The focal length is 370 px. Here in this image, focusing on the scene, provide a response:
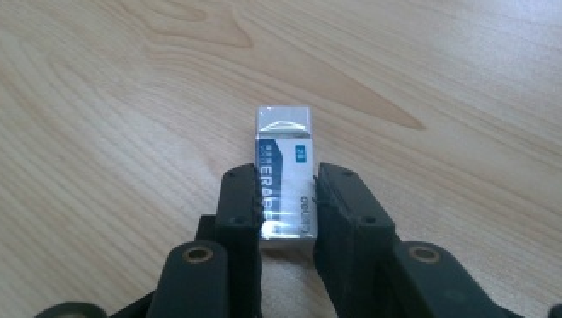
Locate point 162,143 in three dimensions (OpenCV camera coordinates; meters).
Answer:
(-0.042, -0.005, 0.130)

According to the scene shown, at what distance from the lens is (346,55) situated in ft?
0.487

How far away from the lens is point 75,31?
153 millimetres

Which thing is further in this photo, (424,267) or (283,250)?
(283,250)

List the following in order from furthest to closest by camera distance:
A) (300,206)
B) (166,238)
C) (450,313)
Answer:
(166,238) → (300,206) → (450,313)

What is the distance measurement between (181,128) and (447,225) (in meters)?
0.095

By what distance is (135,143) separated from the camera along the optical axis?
0.425 feet

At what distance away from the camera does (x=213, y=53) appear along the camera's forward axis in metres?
0.148

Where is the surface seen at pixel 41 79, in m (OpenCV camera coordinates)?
(-0.096, -0.032, 0.142)

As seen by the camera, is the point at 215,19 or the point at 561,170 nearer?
the point at 561,170

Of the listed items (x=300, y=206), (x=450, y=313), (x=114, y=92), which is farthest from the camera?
(x=114, y=92)

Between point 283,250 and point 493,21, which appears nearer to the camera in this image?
point 283,250

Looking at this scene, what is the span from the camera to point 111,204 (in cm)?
11.9

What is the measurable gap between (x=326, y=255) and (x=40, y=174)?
104 mm

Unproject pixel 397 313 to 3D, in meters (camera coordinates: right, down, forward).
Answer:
(0.021, 0.028, 0.067)

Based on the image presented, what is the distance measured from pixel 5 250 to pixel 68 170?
3.2 centimetres

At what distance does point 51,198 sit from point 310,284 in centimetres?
9.1

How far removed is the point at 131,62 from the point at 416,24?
0.380ft

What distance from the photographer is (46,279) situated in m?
0.108

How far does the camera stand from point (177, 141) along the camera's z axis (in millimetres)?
130

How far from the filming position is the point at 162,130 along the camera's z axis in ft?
0.434

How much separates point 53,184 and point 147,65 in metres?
0.057

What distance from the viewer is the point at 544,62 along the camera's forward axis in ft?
0.485
